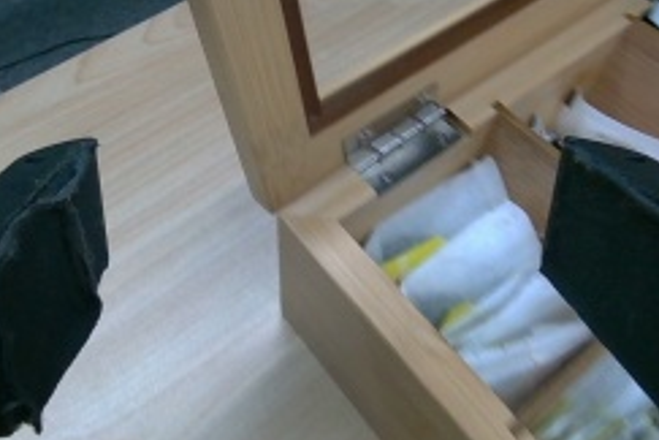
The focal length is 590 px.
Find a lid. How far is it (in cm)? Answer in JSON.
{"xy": [337, 23], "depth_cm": 31.8}
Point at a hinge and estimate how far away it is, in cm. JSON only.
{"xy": [391, 150], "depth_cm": 17.8}
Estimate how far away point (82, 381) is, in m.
0.214
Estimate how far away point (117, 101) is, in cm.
28.9
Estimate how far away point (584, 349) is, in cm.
15.3
